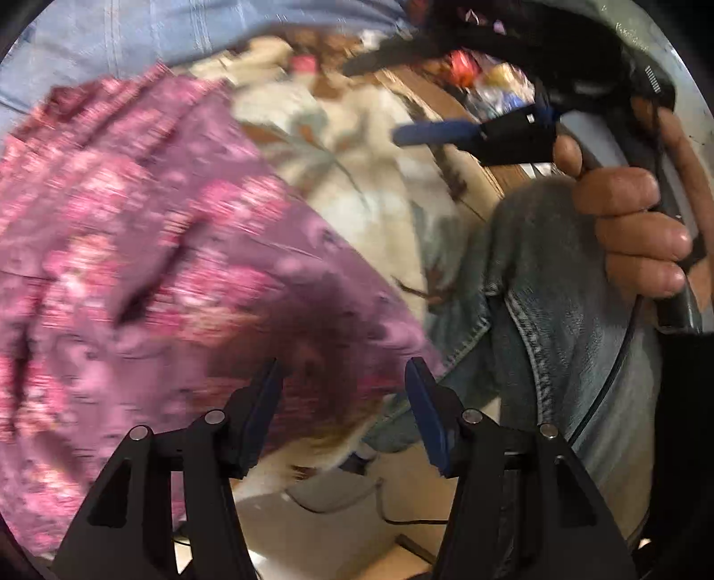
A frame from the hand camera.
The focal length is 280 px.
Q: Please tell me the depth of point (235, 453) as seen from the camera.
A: 64 millimetres
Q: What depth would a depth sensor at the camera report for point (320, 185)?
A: 210 millimetres
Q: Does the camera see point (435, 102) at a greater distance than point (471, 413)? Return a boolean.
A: true
